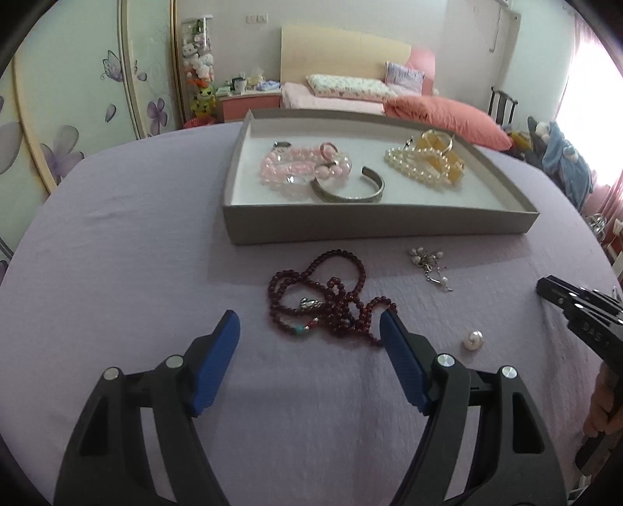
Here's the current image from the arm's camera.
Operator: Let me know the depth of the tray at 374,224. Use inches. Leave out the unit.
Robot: 6.3
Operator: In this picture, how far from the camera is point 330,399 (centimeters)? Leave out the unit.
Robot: 10.3
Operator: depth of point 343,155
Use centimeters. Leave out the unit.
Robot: 23.1
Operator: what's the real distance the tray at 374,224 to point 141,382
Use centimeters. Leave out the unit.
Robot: 16.0
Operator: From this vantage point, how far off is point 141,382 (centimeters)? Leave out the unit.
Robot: 6.1
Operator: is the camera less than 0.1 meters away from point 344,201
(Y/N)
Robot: N
